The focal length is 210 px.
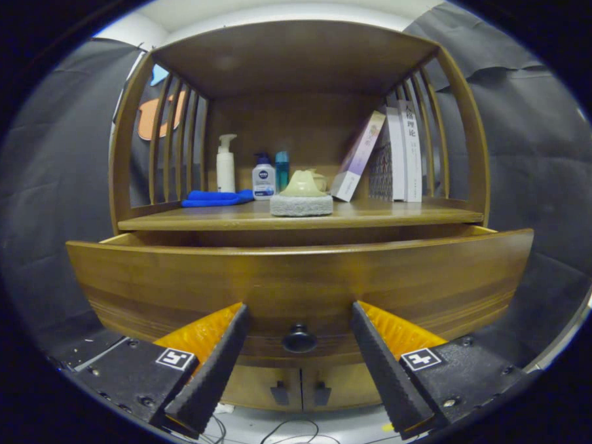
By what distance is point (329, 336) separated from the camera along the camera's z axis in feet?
0.488

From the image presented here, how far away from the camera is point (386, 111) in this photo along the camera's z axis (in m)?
0.362

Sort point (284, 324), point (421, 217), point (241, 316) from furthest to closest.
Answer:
point (421, 217) > point (284, 324) > point (241, 316)

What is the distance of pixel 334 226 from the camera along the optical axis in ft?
0.713

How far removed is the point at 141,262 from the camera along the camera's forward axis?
0.451ft

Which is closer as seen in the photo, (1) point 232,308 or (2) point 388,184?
(1) point 232,308

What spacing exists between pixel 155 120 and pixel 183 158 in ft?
0.467

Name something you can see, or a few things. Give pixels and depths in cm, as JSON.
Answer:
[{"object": "white pump bottle", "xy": [225, 164], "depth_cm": 47.5}, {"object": "teal bottle", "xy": [282, 169], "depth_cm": 51.8}, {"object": "folded blue cloth", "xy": [214, 198], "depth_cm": 42.3}, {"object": "wide brown wooden drawer", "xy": [299, 279], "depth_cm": 13.9}, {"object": "small round dark knob", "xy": [299, 338], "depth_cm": 12.9}, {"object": "wooden countertop", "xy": [401, 215], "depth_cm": 22.5}]

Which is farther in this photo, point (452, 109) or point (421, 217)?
point (452, 109)

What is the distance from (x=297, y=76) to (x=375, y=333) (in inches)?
23.46

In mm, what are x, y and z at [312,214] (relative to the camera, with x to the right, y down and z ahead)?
(17, -9, 229)

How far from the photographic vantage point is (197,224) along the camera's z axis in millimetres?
226

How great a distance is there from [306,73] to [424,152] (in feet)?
1.185

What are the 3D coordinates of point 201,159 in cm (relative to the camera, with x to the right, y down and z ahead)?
(-26.6, -20.0, 52.4)

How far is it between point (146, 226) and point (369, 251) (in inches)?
10.51

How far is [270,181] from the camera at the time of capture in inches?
20.54

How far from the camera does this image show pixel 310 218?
22.1 centimetres

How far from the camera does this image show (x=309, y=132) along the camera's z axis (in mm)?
526
